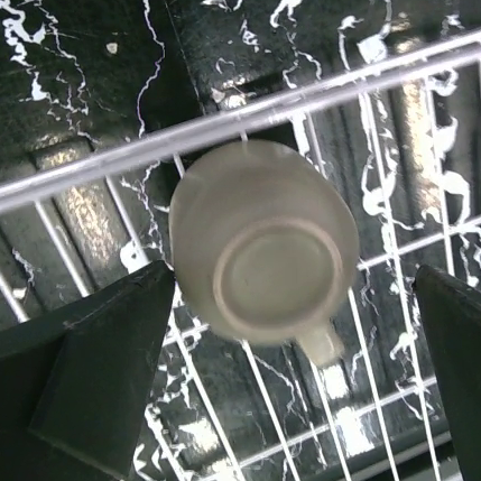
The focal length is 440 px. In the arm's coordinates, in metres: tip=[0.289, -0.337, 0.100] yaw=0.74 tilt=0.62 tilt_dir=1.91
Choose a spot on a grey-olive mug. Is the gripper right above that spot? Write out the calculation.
Grey-olive mug: at (265, 242)
Going straight down, the gripper lands at: (296, 274)
Offset right in the picture ≈ -0.014 m
Offset up in the picture ≈ 0.018 m
Picture right, in the arm's axes = (cos(yaw), sin(yaw)) = (cos(0.74), sin(0.74)) = (0.738, 0.674)
Picture up, in the arm's axes = (-sin(yaw), cos(yaw)) = (-0.674, 0.738)
Move = offset right × picture right + offset up × picture up = -0.014 × (0.738, 0.674) + 0.018 × (-0.674, 0.738) = (-0.022, 0.004) m
Target = tip + move = (0.289, -0.337) + (-0.022, 0.004) = (0.267, -0.333) m
Length of the move = √((-0.022)² + 0.004²) = 0.022 m
Lined up (within 0.02 m)? 0.022 ≥ 0.02, so no
